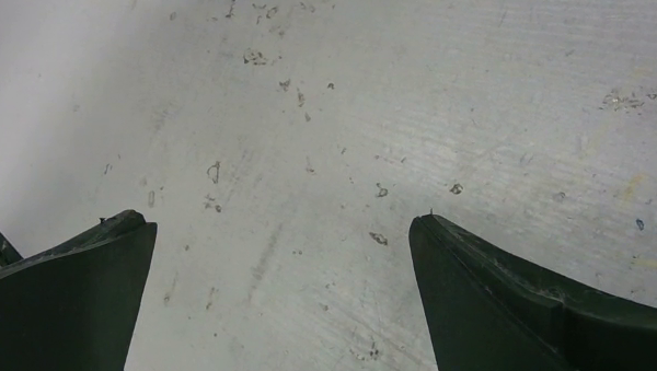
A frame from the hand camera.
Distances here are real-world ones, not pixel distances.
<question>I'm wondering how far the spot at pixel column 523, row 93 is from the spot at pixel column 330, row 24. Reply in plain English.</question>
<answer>Measured point to point, the spot at pixel column 330, row 24 and the spot at pixel column 523, row 93 are 0.120 meters apart.</answer>
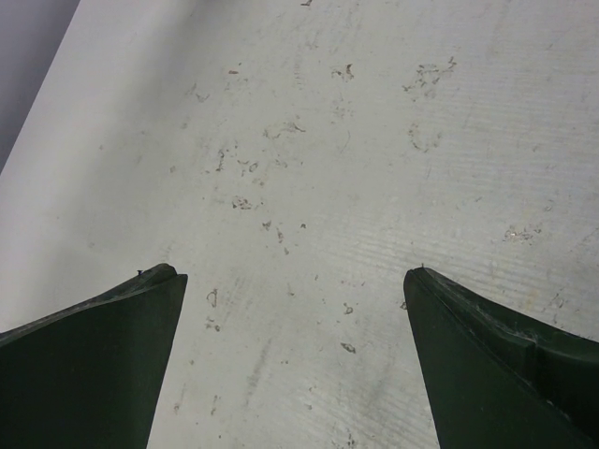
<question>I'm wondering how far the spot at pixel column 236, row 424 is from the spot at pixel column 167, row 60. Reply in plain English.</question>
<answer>Measured point to point, the spot at pixel column 167, row 60 and the spot at pixel column 236, row 424 are 0.380 meters apart.</answer>
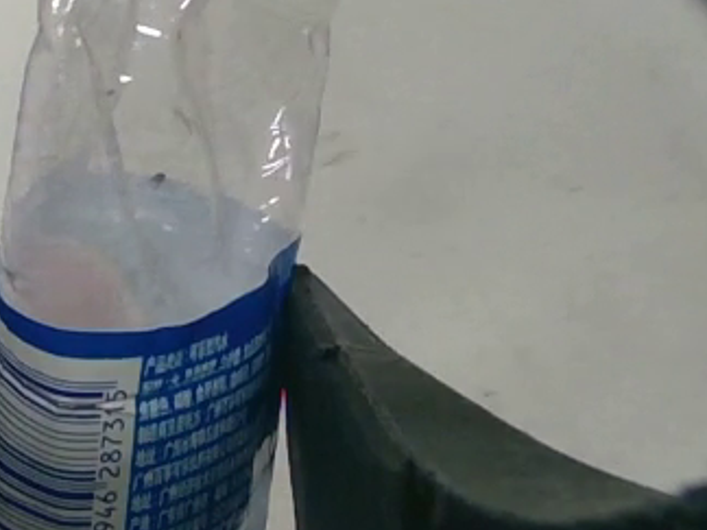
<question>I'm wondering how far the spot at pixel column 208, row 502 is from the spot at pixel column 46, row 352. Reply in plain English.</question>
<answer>Measured point to point, the spot at pixel column 46, row 352 and the spot at pixel column 208, row 502 are 0.028 meters apart.</answer>
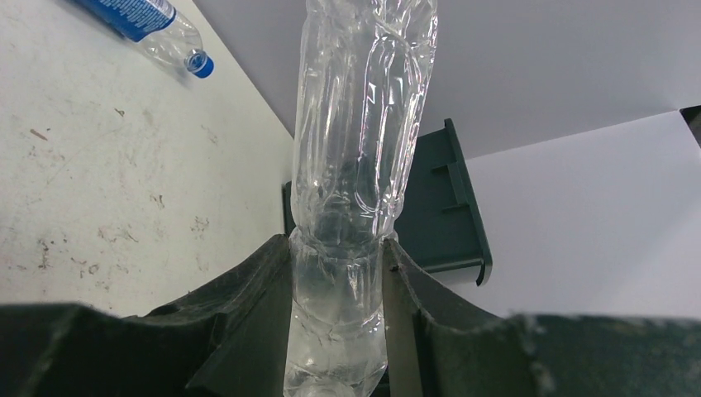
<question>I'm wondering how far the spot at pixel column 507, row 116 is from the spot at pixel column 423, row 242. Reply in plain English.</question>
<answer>Measured point to point, the spot at pixel column 423, row 242 and the spot at pixel column 507, row 116 are 0.462 meters apart.</answer>
